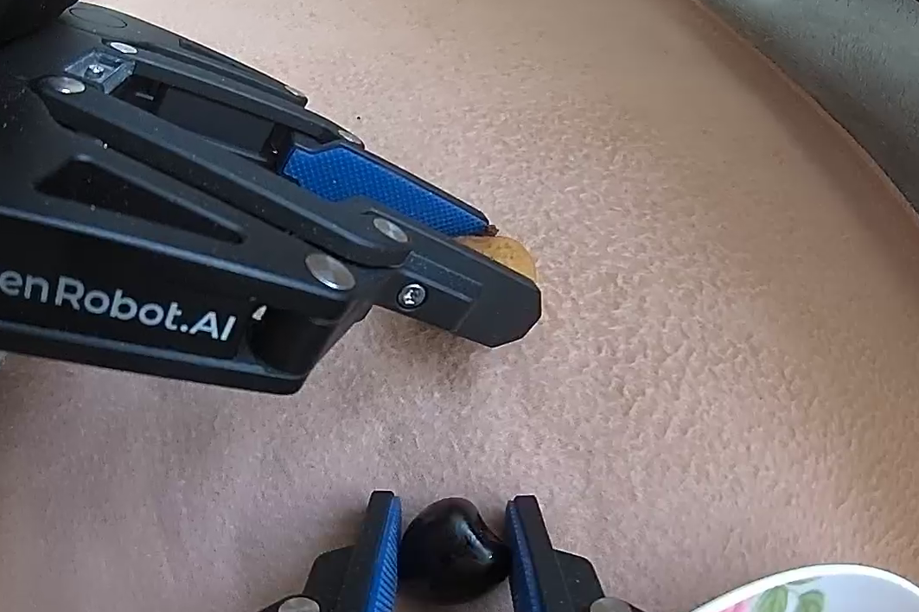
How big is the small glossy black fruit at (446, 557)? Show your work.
Actual size ≈ 2.3 cm
Edges: (413, 518), (480, 596)
Apparent size = √((480 − 413)² + (596 − 518)²) = 103 px
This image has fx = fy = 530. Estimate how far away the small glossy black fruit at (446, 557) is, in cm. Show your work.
Depth = focal length × actual size ÷ apparent size = 530 × 2.3 ÷ 103 = 11.8 cm
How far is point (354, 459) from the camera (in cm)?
12.9
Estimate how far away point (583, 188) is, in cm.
16.1
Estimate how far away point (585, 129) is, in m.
0.171
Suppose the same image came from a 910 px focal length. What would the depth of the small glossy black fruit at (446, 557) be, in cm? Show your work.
Depth = focal length × actual size ÷ apparent size = 910 × 2.3 ÷ 103 = 20.3 cm
